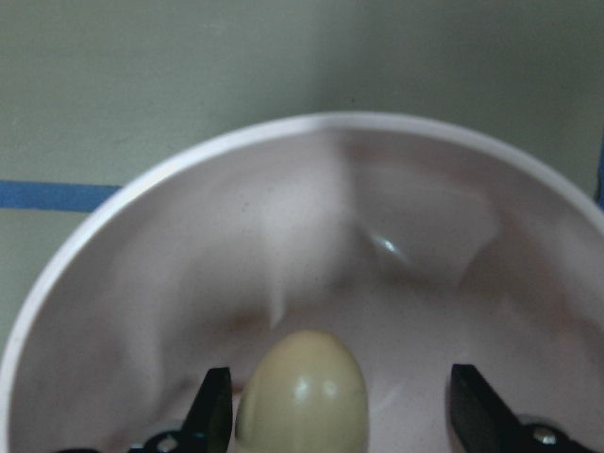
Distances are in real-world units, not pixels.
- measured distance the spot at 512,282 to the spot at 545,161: 4.5 cm
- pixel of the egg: 299,391
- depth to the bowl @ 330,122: 13.3 cm
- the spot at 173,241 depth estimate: 13.4 cm
